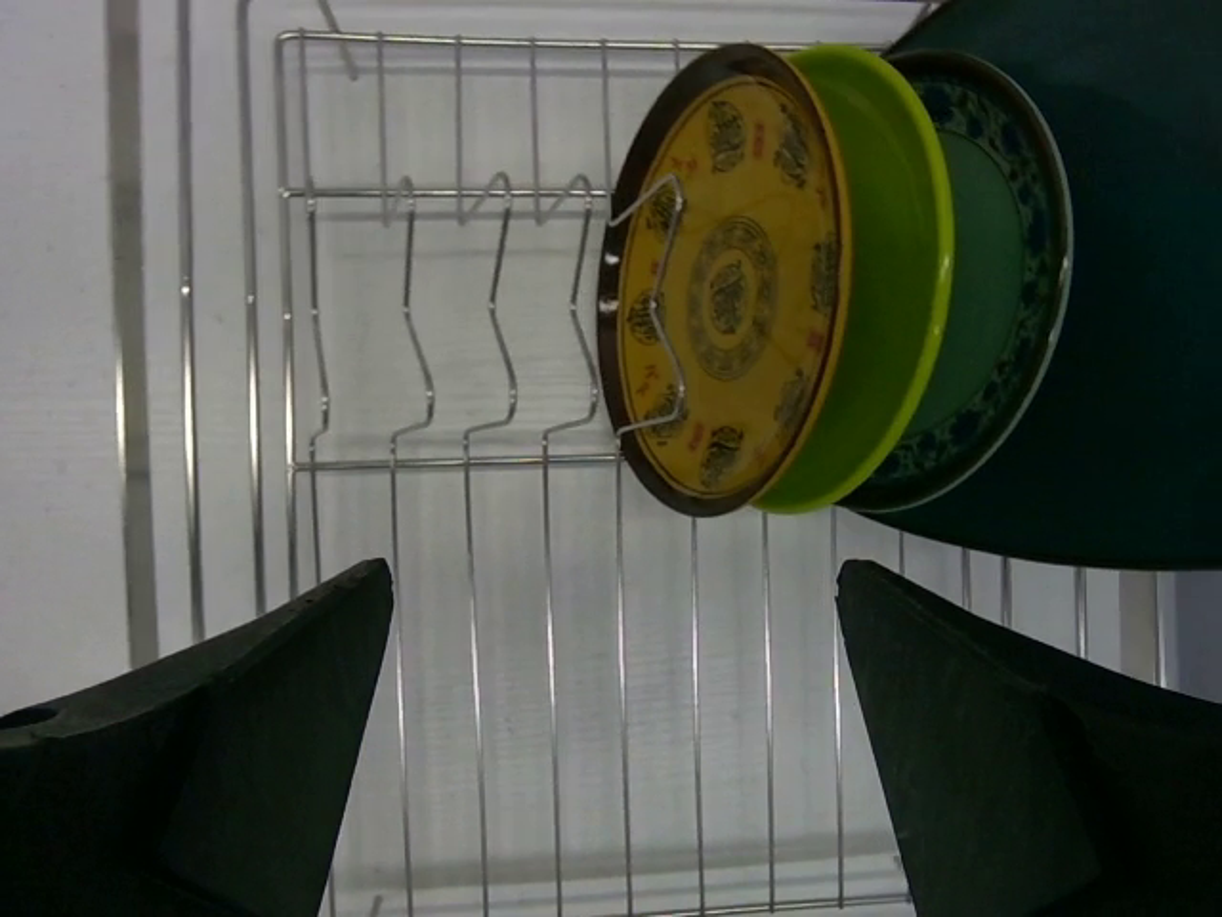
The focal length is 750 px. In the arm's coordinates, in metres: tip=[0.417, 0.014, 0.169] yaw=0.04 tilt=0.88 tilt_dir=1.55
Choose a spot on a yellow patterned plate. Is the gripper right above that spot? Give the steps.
Yellow patterned plate: at (753, 291)
Spot straight below the gripper: (585, 532)
Gap right in the image: about 0.051 m
Gap up in the image: about 0.081 m
Image right, in the arm's axes = (cos(yaw), sin(yaw)) = (cos(0.04), sin(0.04)) = (0.999, 0.040)
Image up, in the arm's axes = (-sin(yaw), cos(yaw)) = (-0.040, 0.999)
Move = gap right * image right + gap up * image up = 0.051 * (0.999, 0.040) + 0.081 * (-0.040, 0.999) = (0.048, 0.083) m
Goal = tip + move = (0.417, 0.014) + (0.048, 0.083) = (0.465, 0.097) m
Distance to move = sqrt(0.048^2 + 0.083^2) = 0.096 m
Lined up (within 0.02 m)? 0.096 >= 0.02, so no
